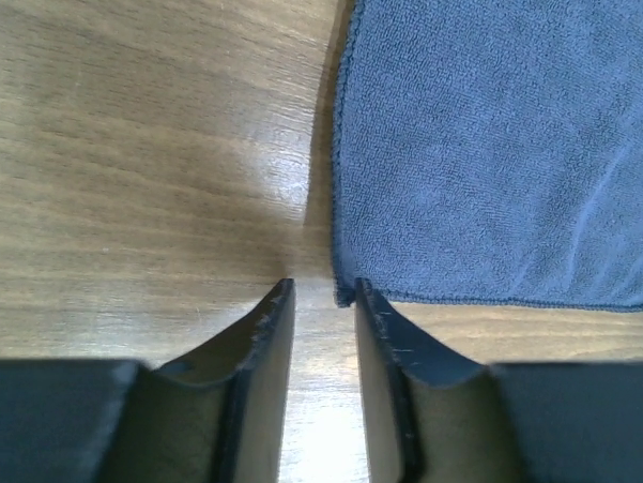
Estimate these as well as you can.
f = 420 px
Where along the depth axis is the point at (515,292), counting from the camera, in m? About 0.208 m.
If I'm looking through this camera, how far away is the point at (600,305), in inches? Approximately 9.5 in.
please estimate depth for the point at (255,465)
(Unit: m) 0.072 m, roughly.
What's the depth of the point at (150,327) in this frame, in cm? The depth is 14.2 cm.
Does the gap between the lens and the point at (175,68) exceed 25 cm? nope
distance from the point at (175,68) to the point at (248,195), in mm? My estimate is 44 mm.
